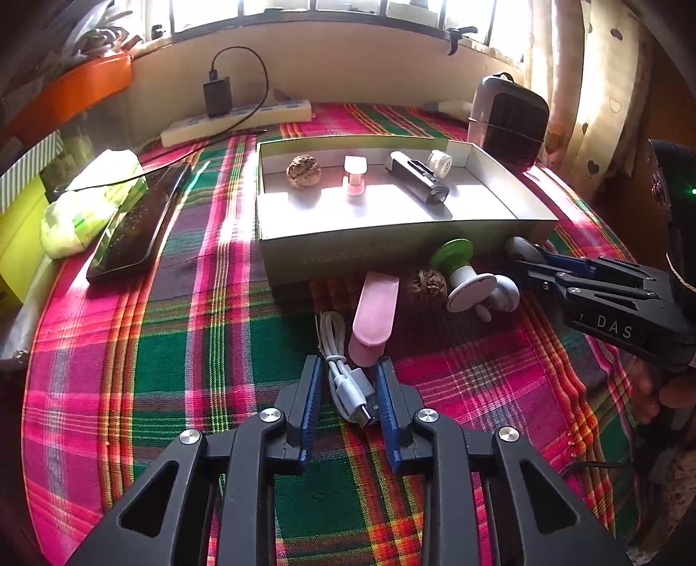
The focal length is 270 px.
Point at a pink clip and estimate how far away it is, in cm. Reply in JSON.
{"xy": [373, 323], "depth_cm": 12.0}
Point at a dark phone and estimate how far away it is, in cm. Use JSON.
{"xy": [126, 248], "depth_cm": 15.8}
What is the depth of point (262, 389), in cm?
12.0
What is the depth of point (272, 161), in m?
0.23
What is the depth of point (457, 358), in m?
0.14
